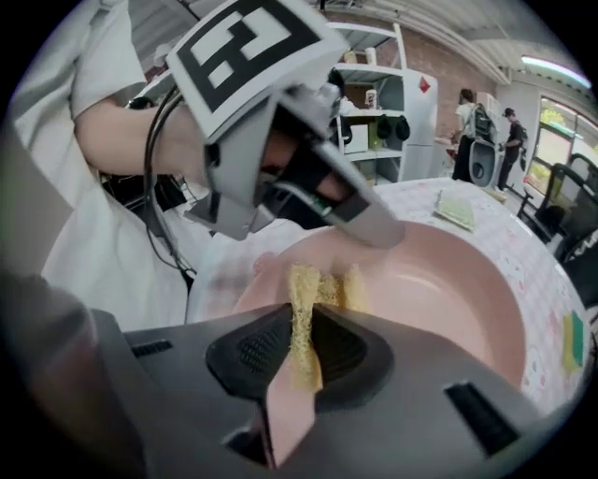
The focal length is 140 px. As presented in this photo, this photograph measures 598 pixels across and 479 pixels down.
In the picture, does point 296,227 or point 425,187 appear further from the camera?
point 425,187

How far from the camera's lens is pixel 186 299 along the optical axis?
0.538 ft

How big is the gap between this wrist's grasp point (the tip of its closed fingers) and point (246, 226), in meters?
0.075

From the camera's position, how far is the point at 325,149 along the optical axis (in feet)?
0.231

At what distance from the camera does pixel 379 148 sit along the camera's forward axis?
1.330 meters

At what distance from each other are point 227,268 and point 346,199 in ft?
0.691

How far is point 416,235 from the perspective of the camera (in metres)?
0.117

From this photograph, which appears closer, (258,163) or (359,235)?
(258,163)

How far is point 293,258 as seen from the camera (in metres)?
0.130

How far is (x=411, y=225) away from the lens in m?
0.116

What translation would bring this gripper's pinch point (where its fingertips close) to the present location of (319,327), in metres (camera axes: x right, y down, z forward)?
(0.016, 0.001, -0.033)

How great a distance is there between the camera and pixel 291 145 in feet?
0.267

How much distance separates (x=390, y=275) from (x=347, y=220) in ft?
0.247

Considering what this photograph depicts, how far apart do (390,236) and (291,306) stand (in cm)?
9.8

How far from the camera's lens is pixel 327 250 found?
0.425ft

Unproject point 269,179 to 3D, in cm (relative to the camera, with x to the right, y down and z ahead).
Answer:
(-2.8, -4.5, 10.6)

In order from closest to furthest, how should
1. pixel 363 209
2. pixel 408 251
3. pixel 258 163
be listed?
pixel 258 163 < pixel 363 209 < pixel 408 251

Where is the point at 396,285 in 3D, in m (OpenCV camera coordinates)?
(0.089, 0.049, 0.117)

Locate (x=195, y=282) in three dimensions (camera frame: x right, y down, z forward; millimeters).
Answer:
(-185, 80, 198)

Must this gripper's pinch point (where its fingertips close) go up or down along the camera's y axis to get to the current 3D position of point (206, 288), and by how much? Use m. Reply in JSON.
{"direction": "down", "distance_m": 0.031}

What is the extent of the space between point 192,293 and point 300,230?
21.2 cm

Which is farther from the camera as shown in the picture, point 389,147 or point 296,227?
point 389,147

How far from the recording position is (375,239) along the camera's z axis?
0.371 feet

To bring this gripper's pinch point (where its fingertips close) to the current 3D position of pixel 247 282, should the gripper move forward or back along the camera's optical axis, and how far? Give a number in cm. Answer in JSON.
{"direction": "forward", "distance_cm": 8.0}

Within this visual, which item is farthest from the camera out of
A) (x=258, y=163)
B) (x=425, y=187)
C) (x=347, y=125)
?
(x=347, y=125)

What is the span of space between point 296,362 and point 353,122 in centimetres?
168.9

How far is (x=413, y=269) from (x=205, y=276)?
0.974ft
